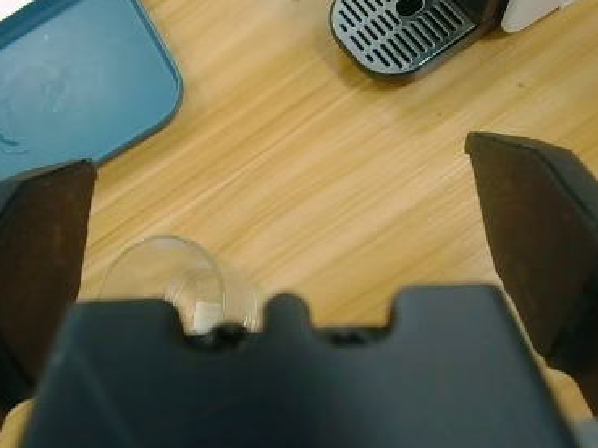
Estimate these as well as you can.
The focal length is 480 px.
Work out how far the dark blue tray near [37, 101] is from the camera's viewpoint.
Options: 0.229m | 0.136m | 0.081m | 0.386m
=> 0.386m
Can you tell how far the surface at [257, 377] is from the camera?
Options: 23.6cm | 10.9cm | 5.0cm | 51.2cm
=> 5.0cm
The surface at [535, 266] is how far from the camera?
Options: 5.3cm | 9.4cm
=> 9.4cm
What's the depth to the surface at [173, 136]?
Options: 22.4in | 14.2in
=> 14.2in
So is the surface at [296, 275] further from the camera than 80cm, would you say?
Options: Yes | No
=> No
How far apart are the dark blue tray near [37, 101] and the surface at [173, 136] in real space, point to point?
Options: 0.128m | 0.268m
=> 0.128m
